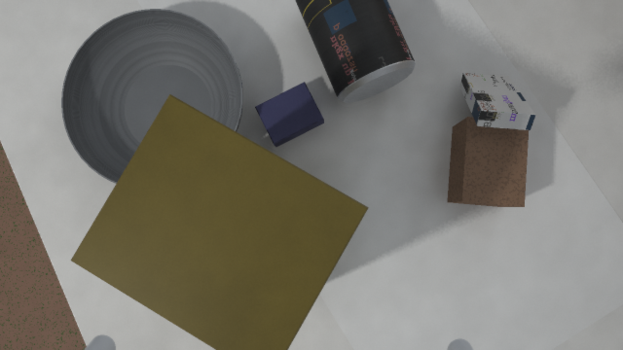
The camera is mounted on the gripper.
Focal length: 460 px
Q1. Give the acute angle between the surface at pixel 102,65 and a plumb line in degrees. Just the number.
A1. 47

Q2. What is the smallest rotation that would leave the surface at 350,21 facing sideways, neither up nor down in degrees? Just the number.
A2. 80

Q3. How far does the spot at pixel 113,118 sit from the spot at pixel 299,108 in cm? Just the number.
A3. 18.2

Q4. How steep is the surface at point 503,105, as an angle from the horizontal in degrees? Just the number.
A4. 51

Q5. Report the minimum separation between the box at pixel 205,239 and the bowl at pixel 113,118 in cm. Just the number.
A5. 0.7

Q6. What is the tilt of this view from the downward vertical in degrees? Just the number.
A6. 5

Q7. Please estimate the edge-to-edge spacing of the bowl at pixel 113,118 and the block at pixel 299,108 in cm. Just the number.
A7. 1.3

